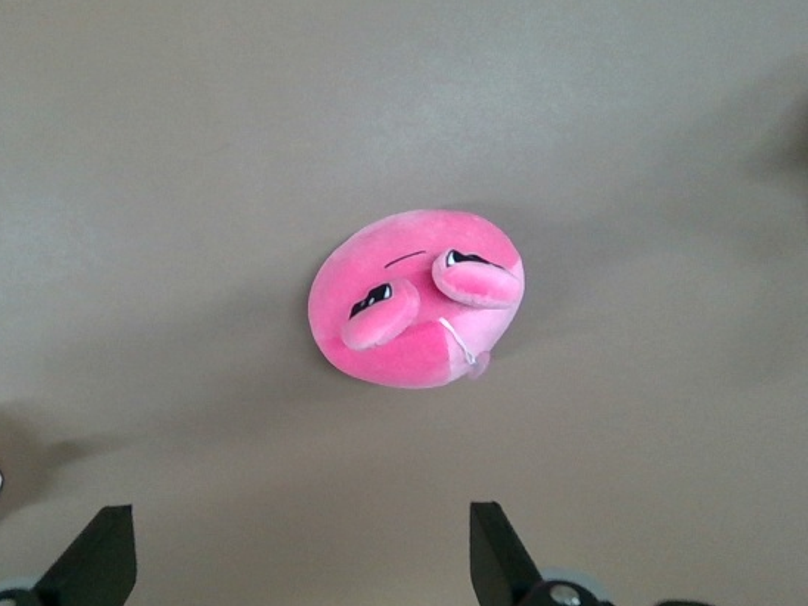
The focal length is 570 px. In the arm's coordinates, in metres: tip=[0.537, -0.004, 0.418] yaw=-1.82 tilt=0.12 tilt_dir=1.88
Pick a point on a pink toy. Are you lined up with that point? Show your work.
Pink toy: pixel (416, 297)
Spot straight below the gripper: (356, 331)
Offset right in the image ≈ 0.041 m
Offset up in the image ≈ 0.023 m
Image right, in the arm's axes = (cos(yaw), sin(yaw)) = (cos(-1.82), sin(-1.82)) = (-0.247, -0.969)
Image up, in the arm's axes = (-sin(yaw), cos(yaw)) = (0.969, -0.247)
Move = offset right * image right + offset up * image up = 0.041 * (-0.247, -0.969) + 0.023 * (0.969, -0.247) = (0.012, -0.045) m
New position = tip + move = (0.537, -0.004) + (0.012, -0.045) = (0.549, -0.049) m
Length of the move = sqrt(0.012^2 + (-0.045)^2) = 0.047 m
Lined up (within 0.02 m)? 0.047 >= 0.02, so no
